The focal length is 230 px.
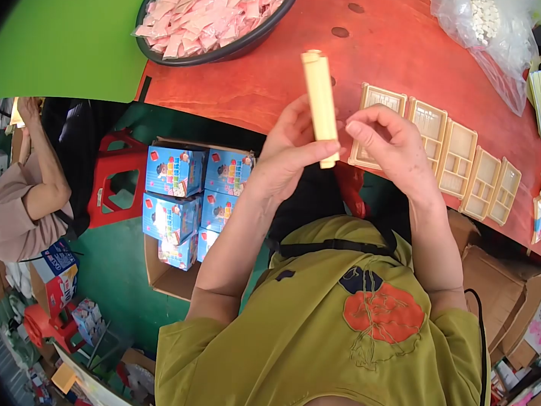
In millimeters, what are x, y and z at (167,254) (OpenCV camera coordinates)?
(-432, 206, 879)

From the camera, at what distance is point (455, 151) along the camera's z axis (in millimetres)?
308

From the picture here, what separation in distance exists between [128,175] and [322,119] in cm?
131.3

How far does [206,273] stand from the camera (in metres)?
0.345

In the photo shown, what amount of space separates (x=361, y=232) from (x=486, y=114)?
36.1 cm

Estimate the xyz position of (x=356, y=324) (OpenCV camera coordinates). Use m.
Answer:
(0.084, 0.126, 0.205)

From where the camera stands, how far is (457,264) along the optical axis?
0.260 metres

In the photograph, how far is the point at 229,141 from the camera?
1115 mm

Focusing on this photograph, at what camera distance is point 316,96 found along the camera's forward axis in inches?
8.81

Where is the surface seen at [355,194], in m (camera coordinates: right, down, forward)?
(0.186, -0.020, 0.490)

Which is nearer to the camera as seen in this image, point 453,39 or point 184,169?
point 453,39

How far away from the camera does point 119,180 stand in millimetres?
1166

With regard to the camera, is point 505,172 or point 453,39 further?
point 505,172

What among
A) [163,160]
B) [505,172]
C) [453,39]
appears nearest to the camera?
[453,39]

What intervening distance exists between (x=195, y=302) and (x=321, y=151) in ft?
0.920

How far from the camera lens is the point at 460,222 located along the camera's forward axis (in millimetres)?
789

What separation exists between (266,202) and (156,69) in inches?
13.53

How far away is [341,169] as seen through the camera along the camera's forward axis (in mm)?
535

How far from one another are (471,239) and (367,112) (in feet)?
3.410

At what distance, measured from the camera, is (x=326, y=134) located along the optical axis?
251mm

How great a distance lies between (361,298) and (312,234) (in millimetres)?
207

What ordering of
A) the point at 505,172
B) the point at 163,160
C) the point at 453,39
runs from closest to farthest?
1. the point at 453,39
2. the point at 505,172
3. the point at 163,160
